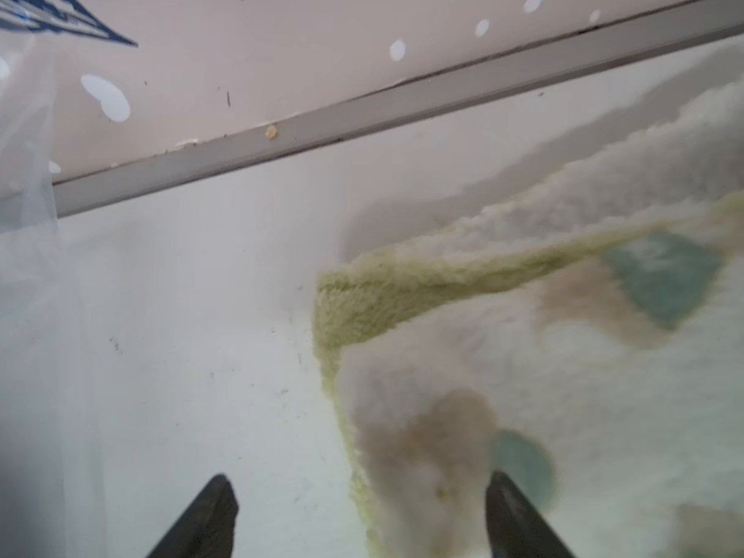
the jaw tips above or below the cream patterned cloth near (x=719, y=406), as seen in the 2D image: below
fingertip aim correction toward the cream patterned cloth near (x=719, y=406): 0.100 metres to the right, 0.003 metres up
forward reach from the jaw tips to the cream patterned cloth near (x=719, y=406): 0.023 metres
